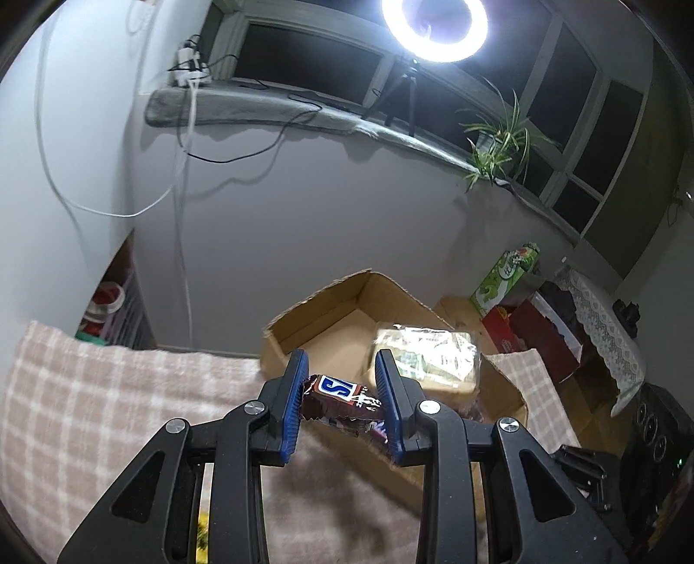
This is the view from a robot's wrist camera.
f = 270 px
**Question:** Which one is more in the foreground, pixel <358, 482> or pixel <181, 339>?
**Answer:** Pixel <358, 482>

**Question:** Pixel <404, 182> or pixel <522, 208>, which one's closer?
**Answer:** Pixel <404, 182>

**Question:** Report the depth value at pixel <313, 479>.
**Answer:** 185 mm

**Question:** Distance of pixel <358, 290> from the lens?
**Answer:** 330 mm

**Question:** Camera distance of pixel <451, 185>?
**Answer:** 604 mm

